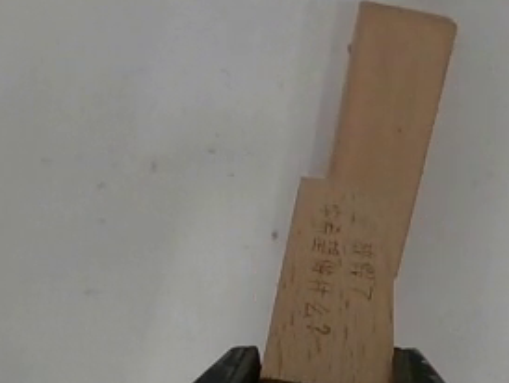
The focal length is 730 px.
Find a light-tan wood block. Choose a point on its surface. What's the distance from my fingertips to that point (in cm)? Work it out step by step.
Where the fingertips would meet: at (322, 363), depth ≈ 14.9 cm
Light-tan wood block: at (331, 339), depth ≈ 13.6 cm
Ahead = object depth − fingertip depth = 13.6 − 14.9 = -1.3 cm
Right of the fingertips ≈ 0.2 cm
Down from the fingertips ≈ -0.6 cm
Straight-line distance = √(ahead² + right² + down²) = √((-1.3)² + 0.2² + (-0.6)²) = 1.4 cm
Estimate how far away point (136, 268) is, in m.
0.267
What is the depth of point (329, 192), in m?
0.183
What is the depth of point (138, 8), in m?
0.225
